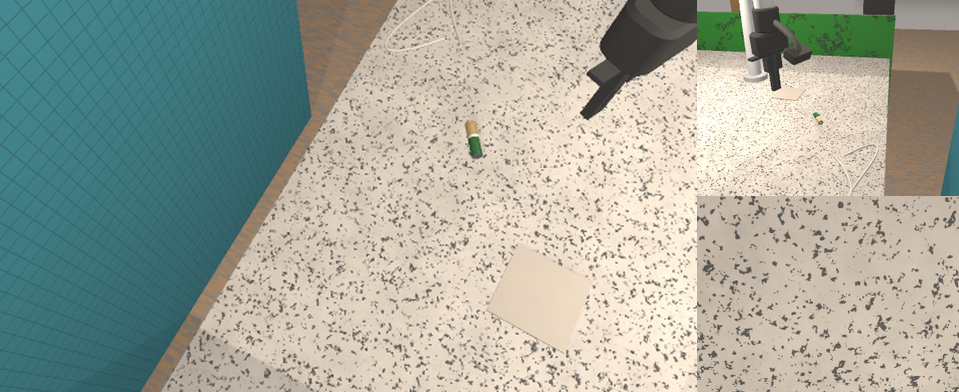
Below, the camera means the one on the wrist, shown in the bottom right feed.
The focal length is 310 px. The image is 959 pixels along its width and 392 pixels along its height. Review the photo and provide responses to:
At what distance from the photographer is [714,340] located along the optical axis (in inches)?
8.71

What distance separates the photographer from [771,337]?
0.23 meters

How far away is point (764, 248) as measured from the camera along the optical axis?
7.97 inches

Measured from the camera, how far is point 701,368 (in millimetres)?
228

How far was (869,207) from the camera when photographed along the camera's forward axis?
201mm

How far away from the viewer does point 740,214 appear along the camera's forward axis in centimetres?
19.4

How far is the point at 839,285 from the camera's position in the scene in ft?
0.71

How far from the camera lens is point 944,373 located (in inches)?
9.83

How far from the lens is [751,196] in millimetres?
191
